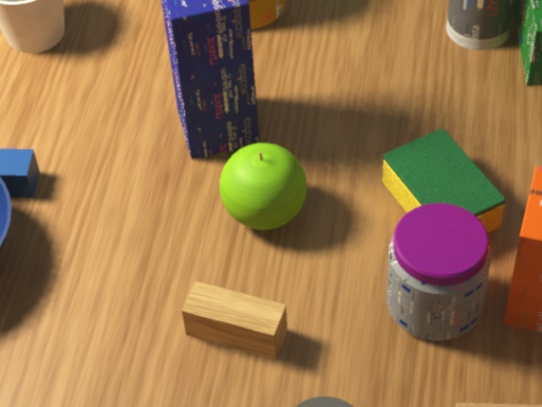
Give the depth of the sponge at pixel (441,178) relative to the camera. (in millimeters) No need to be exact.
That's 1086mm.
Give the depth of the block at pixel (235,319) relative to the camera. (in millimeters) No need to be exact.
That's 1001mm.
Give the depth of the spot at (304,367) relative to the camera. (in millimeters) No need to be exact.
That's 1013mm.
